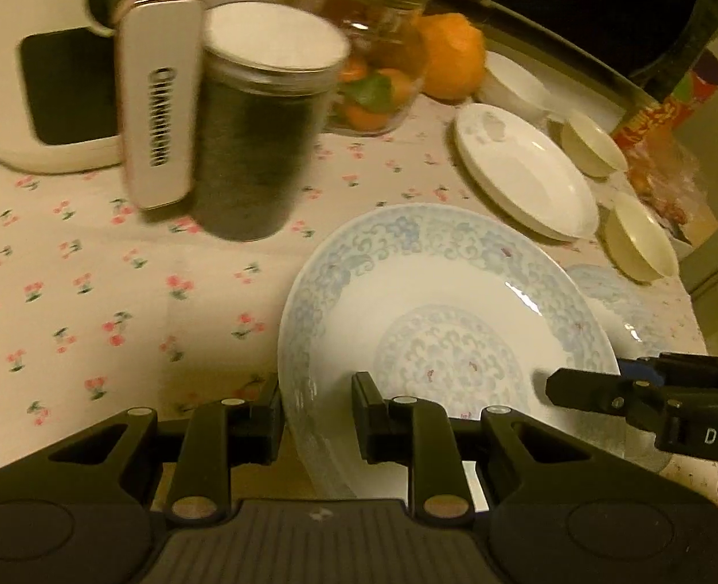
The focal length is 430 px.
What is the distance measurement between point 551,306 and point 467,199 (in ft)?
0.517

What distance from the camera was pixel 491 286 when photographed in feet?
0.695

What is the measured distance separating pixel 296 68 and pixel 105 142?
0.441 ft

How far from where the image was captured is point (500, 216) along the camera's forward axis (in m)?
0.351

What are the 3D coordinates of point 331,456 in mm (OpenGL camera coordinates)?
(-9, -57, -140)

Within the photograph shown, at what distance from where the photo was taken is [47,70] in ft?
0.488

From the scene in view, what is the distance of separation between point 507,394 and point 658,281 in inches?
15.02

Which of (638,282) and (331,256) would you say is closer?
(331,256)

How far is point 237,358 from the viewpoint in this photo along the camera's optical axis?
20.6cm

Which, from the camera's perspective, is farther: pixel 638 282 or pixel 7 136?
pixel 638 282

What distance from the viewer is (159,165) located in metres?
0.181

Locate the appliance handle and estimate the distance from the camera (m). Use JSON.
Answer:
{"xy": [160, 106], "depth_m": 0.153}

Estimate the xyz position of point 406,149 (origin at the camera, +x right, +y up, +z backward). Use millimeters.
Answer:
(41, 119, -343)

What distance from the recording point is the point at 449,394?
0.599 feet

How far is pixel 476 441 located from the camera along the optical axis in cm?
9.5

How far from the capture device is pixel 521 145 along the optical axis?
1.394ft

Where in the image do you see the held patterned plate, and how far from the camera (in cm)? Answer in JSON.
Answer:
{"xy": [438, 330], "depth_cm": 19.7}

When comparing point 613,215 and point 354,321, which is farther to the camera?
point 613,215

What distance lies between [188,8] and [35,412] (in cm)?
18.7
